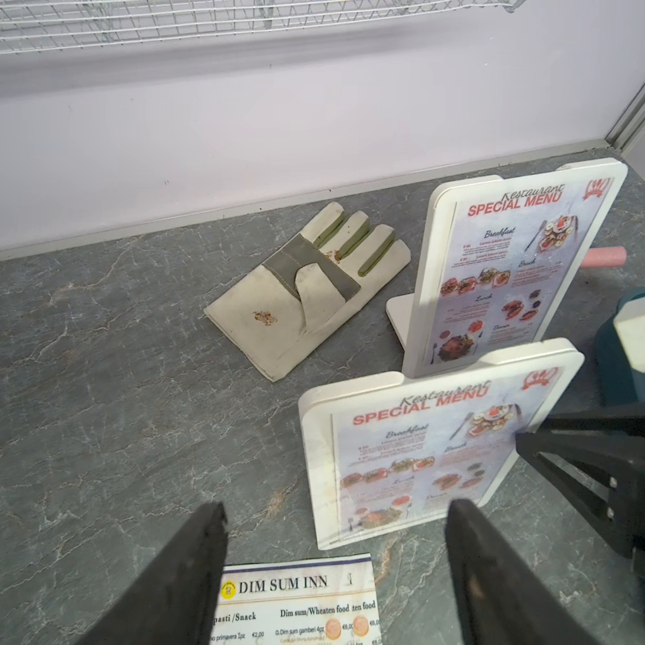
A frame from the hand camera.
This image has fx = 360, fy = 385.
Question: My fingers vs the red SPECIAL MENU sheet at column 416, row 447: how far apart, left to right? Roughly is fine.
Answer: right 6 cm

Question: How much further along its pointing direction must the tool tip go to reach the level of the red SPECIAL MENU sheet at column 416, row 447? Roughly is fine.
Answer: ~12 cm

